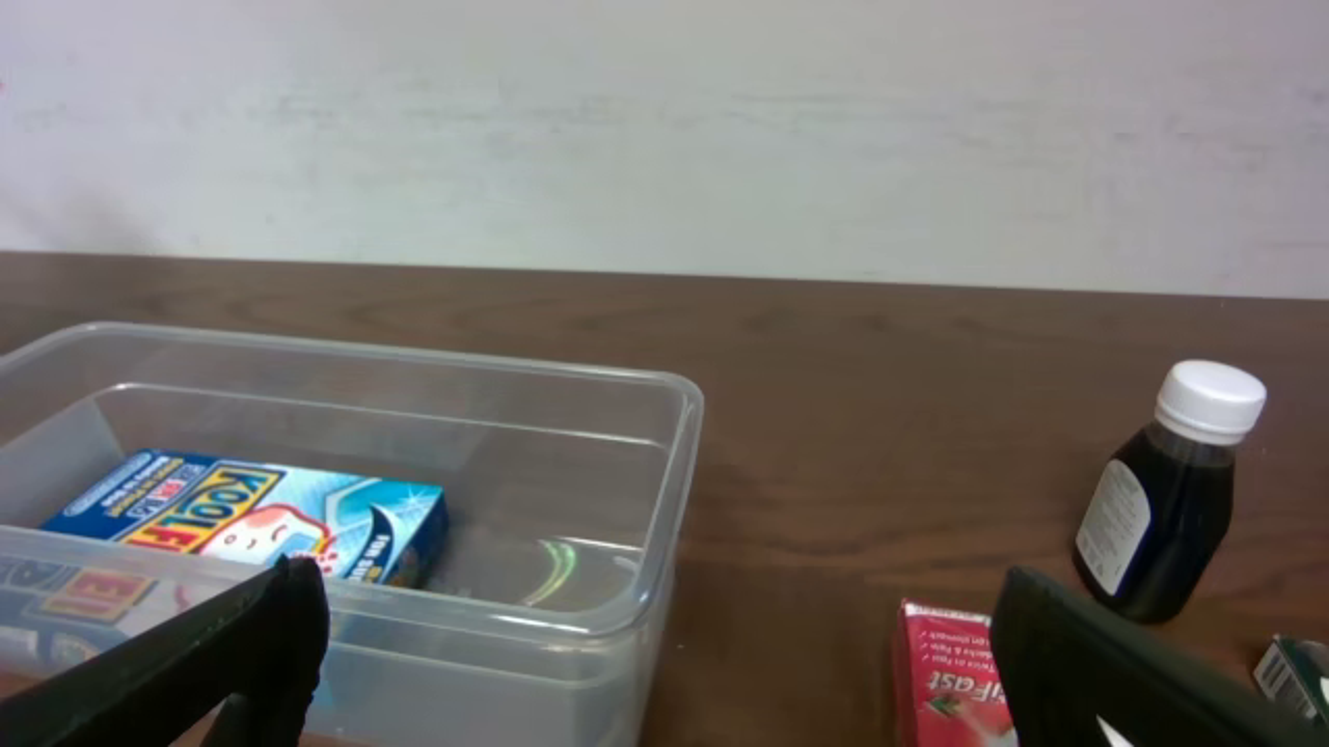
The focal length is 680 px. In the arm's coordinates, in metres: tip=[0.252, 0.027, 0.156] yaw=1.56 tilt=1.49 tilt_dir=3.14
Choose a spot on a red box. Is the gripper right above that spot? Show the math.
Red box: pixel (952, 714)
Going straight down, the gripper lands: below the image
Error right in the image ~ 0.089 m
Error up in the image ~ 0.073 m
Image right, in the arm's axes = (cos(yaw), sin(yaw)) = (cos(1.56), sin(1.56)) = (0.011, 1.000)
Image up, in the arm's axes = (-sin(yaw), cos(yaw)) = (-1.000, 0.011)
Move = error right * image right + error up * image up = 0.089 * (0.011, 1.000) + 0.073 * (-1.000, 0.011) = (-0.072, 0.090) m
New position = tip + move = (0.252, 0.027) + (-0.072, 0.090) = (0.180, 0.117) m
Distance to move = sqrt((-0.072)**2 + 0.090**2) = 0.115 m
Lined up (within 0.02 m)? 0.115 >= 0.02, so no
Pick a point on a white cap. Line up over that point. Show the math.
White cap: pixel (1211, 395)
Going straight down, the gripper lands: below the image
Error right in the image ~ 0.198 m
Error up in the image ~ 0.145 m
Image right, in the arm's axes = (cos(yaw), sin(yaw)) = (cos(1.56), sin(1.56)) = (0.011, 1.000)
Image up, in the arm's axes = (-sin(yaw), cos(yaw)) = (-1.000, 0.011)
Move = error right * image right + error up * image up = 0.198 * (0.011, 1.000) + 0.145 * (-1.000, 0.011) = (-0.143, 0.200) m
New position = tip + move = (0.252, 0.027) + (-0.143, 0.200) = (0.109, 0.227) m
Distance to move = sqrt((-0.143)**2 + 0.200**2) = 0.246 m
Lined up before moving (within 0.02 m)? 0.246 >= 0.02, so no
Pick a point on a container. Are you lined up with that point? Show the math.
Container: pixel (501, 656)
Going straight down, the gripper lands: below the image
Error right in the image ~ -0.050 m
Error up in the image ~ 0.060 m
Image right, in the arm's axes = (cos(yaw), sin(yaw)) = (cos(1.56), sin(1.56)) = (0.011, 1.000)
Image up, in the arm's axes = (-sin(yaw), cos(yaw)) = (-1.000, 0.011)
Move = error right * image right + error up * image up = -0.050 * (0.011, 1.000) + 0.060 * (-1.000, 0.011) = (-0.061, -0.049) m
New position = tip + move = (0.252, 0.027) + (-0.061, -0.049) = (0.191, -0.022) m
Distance to move = sqrt((-0.061)**2 + (-0.049)**2) = 0.078 m
Lined up (within 0.02 m)? 0.078 >= 0.02, so no
